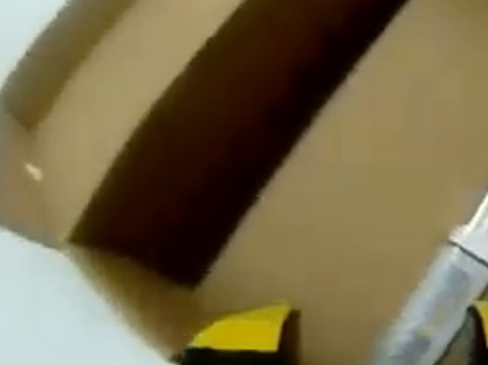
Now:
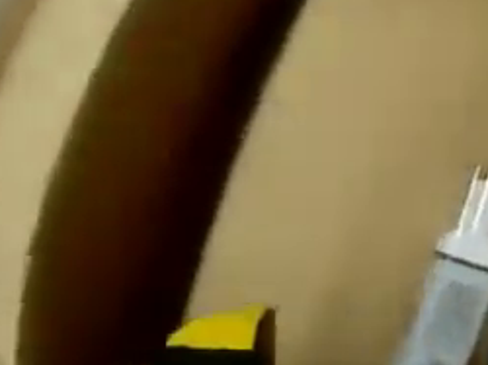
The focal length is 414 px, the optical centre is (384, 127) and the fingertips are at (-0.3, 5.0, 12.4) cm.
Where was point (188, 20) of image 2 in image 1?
[289, 19]
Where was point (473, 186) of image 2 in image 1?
out of view
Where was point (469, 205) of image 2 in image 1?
[483, 208]
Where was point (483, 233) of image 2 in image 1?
out of view
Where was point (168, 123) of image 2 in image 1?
[253, 95]
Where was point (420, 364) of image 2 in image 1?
[408, 333]
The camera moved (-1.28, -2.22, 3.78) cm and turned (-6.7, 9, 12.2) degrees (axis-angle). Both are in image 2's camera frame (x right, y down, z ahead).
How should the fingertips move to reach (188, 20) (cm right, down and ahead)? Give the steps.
Match in image 1: (289, 19)
Lens distortion: too large to triangulate
Depth ≈ 13.6 cm
Right of the camera ≈ -7.2 cm
Down from the camera ≈ -3.9 cm
From the fingertips = (right, down, depth) − fingertips = (-7.2, -3.9, 13.6) − (-0.3, 5.0, 12.4) = (-6.9, -8.9, 1.2) cm
If I closed now, would that point be between the fingertips? no
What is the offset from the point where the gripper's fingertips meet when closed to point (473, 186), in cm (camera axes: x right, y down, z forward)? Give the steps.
Match in image 1: out of view, so can't triangulate
Depth ≈ 16.8 cm
Right of the camera = (x − centre x) × depth ÷ focal length = (473 − 384) × 16.8 ÷ 414 = 3.6 cm
Down from the camera = (y − centre y) × depth ÷ focal length = (186 − 127) × 16.8 ÷ 414 = 2.4 cm
From the fingertips = (right, down, depth) − fingertips = (3.6, 2.4, 16.8) − (-0.3, 5.0, 12.4) = (3.9, -2.6, 4.4) cm
If I closed now, would that point be between the fingertips? no
